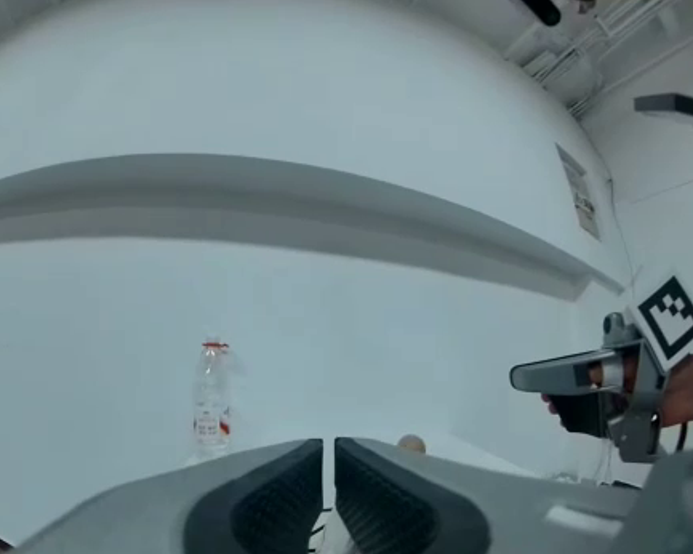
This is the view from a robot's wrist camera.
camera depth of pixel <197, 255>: 56.4 cm.
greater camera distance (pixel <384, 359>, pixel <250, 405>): Pixel <384, 359>.
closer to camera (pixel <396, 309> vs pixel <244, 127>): Pixel <244, 127>.
